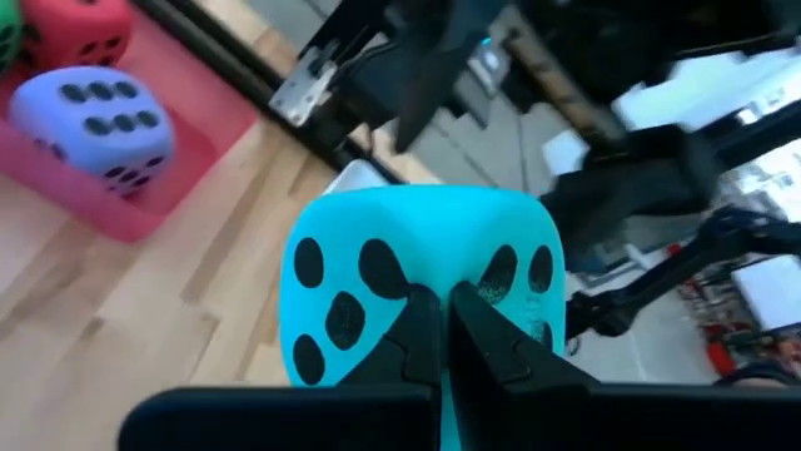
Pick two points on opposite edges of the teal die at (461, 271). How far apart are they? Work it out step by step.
True size ≈ 10.7 cm
Edge pixels: (281, 297), (562, 258)
Size in the image = √((562 − 281)² + (297 − 258)²) = 284 px
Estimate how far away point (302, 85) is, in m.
0.592
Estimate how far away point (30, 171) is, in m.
0.298
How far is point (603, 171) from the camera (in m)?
0.199
